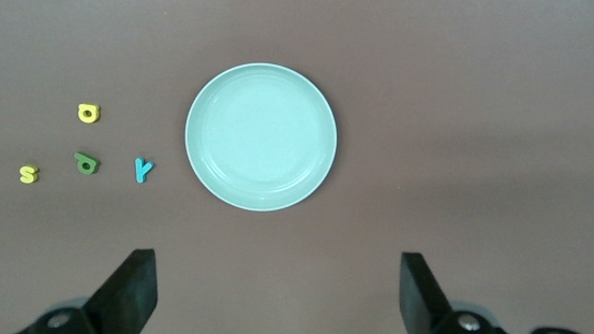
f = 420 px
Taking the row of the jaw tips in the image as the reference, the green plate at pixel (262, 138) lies above it.
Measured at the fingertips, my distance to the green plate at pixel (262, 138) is 16.0 in.
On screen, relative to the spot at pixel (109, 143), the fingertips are lower.
